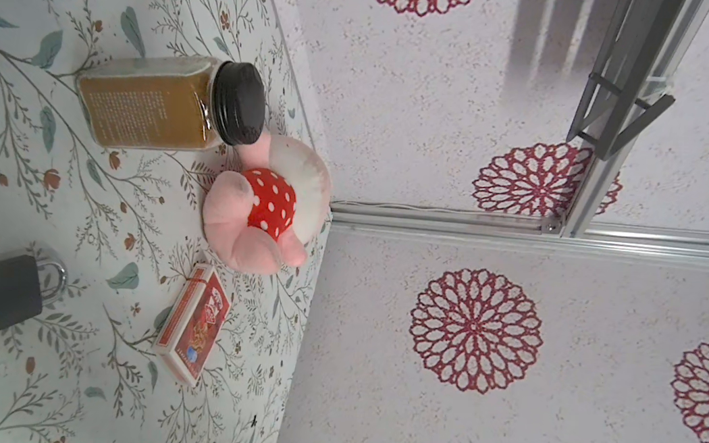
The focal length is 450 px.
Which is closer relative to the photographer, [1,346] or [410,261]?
[1,346]

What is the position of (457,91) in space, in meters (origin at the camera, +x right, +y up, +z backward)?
(0.133, 0.160, -0.659)

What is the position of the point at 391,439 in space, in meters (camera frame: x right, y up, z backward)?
(0.056, -0.330, -0.702)

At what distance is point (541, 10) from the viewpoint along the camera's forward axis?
1.822 feet

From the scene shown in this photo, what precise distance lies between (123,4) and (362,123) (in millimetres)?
464

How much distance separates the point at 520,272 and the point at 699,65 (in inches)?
14.19

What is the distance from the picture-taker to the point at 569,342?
0.744 meters

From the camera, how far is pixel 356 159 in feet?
2.659

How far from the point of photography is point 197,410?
42.5 centimetres

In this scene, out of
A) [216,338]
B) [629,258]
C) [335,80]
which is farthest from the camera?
[629,258]

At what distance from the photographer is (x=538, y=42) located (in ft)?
1.921

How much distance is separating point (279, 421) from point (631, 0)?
62.2 cm

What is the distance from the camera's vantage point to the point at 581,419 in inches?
26.97

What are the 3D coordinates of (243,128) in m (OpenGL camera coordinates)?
(-0.066, 0.049, -0.264)

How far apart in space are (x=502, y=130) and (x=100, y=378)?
60.1cm

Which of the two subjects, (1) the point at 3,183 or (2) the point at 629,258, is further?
(2) the point at 629,258

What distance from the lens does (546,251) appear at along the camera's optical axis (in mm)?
829

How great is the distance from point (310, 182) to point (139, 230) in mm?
199

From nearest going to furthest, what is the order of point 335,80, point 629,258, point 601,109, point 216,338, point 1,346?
point 1,346
point 216,338
point 601,109
point 335,80
point 629,258

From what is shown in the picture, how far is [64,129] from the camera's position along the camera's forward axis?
10.24 inches

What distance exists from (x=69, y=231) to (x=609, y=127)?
487 mm

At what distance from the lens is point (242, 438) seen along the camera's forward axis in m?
0.539

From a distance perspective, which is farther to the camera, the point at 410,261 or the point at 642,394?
the point at 410,261
